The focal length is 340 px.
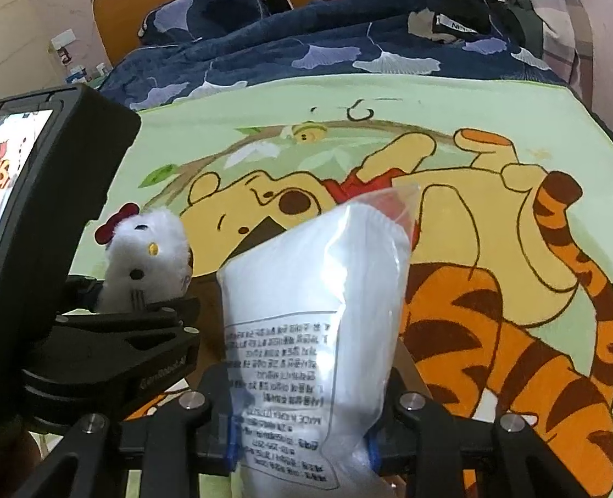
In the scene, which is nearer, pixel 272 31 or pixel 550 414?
pixel 550 414

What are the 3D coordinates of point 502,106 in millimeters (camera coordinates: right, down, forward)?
(466, -336, 652)

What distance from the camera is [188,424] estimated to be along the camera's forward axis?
0.228 ft

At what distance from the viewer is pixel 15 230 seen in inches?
2.26

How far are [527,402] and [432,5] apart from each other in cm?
135.9

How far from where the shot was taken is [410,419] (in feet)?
0.238

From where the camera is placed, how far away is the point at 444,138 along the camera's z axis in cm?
60.4

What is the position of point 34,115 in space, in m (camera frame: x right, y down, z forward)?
(-0.084, -0.041, 0.073)

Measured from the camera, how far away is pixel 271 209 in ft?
1.788

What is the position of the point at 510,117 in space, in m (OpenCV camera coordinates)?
(0.465, -0.297, 0.626)

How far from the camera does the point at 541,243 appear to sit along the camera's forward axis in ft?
1.423

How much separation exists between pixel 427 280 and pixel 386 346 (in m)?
0.384

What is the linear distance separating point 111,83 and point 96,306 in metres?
1.443

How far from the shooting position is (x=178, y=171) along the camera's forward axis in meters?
0.664

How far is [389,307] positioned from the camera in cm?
7.8

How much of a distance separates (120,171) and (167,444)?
0.821 m

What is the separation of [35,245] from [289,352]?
0.071 m

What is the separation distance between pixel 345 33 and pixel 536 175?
2.819ft

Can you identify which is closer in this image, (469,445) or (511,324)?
(469,445)

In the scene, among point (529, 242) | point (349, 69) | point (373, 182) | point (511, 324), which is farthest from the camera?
point (349, 69)

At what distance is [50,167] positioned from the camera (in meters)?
0.064

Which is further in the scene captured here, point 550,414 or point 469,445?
point 550,414

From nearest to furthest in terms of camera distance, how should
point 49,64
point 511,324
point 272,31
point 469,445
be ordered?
point 469,445, point 511,324, point 272,31, point 49,64
